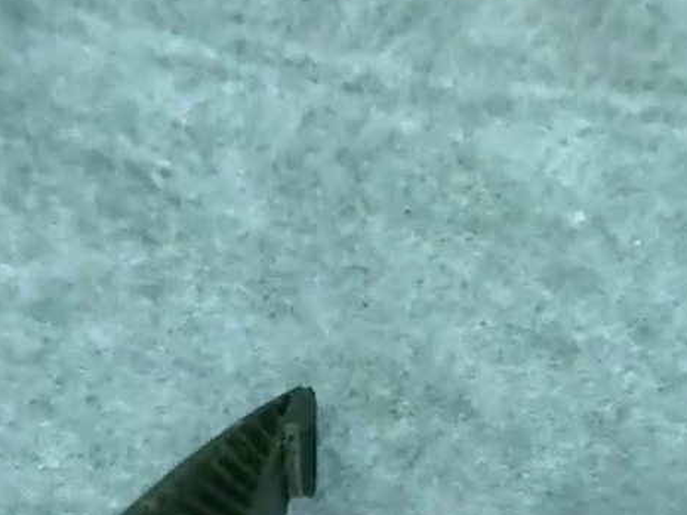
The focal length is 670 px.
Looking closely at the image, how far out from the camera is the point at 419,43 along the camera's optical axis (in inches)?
4.51

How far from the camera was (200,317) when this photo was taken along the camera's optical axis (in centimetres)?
12.7

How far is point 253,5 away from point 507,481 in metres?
0.10

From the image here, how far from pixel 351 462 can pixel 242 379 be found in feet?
0.09

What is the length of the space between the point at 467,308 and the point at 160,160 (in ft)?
0.20

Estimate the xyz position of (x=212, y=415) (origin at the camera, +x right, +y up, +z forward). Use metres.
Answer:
(-0.025, -0.031, 0.131)

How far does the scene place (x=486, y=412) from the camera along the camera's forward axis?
0.13 metres

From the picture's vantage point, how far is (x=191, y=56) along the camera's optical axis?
0.385 feet

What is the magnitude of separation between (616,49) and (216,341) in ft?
0.29

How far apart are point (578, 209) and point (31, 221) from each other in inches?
3.90

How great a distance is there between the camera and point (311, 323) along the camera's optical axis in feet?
0.41

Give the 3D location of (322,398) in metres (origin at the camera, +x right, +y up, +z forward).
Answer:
(-0.004, -0.027, 0.129)

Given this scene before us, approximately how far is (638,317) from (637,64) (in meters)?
0.04

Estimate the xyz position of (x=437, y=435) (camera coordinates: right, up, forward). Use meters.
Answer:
(0.018, -0.035, 0.129)

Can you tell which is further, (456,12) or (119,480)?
(119,480)

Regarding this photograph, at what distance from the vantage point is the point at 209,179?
0.399 ft

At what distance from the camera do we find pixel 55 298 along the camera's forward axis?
0.13 m

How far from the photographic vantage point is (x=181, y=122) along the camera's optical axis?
120 mm

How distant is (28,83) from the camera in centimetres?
12.0
